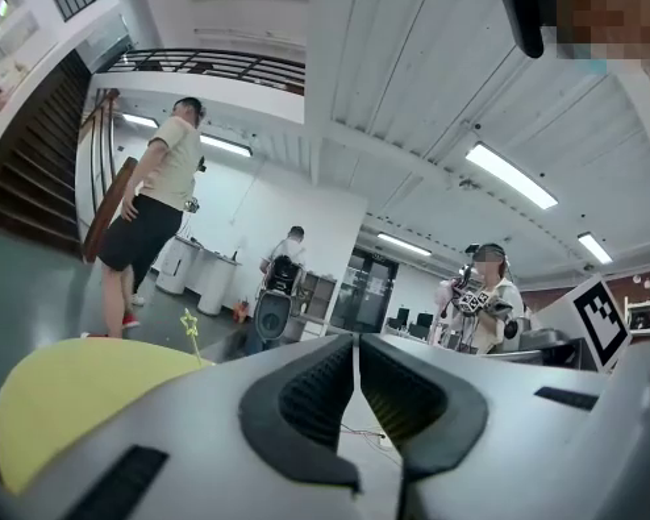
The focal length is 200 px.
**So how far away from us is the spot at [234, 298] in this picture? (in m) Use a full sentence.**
The depth of the spot at [234, 298] is 2.727 m.

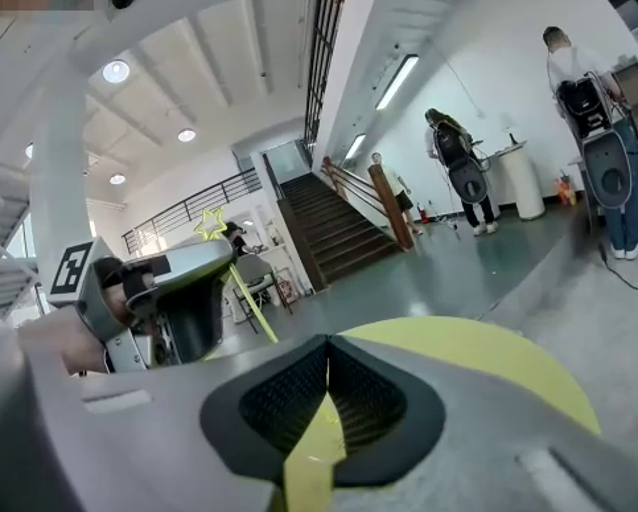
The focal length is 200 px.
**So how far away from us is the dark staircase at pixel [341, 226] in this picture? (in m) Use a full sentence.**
The depth of the dark staircase at pixel [341, 226] is 3.309 m.

